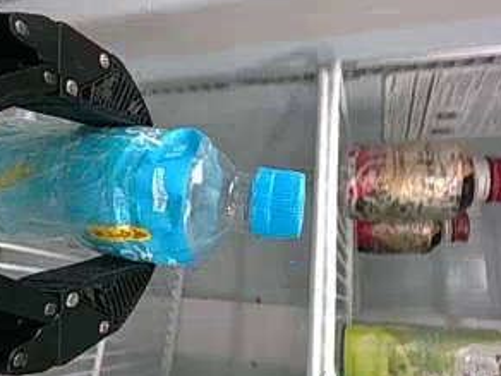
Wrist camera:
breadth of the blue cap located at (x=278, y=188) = 0.9 inches
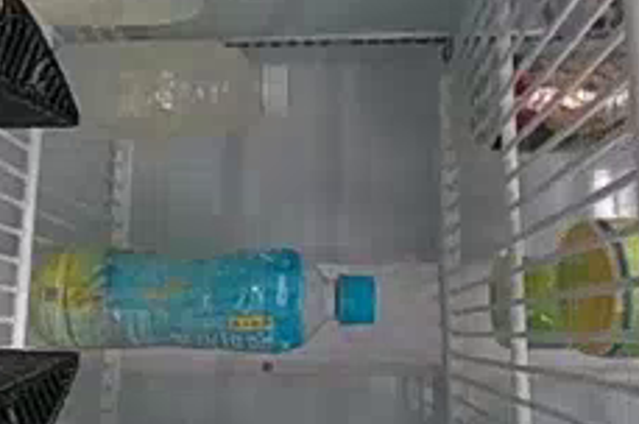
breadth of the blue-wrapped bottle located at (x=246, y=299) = 2.0 inches
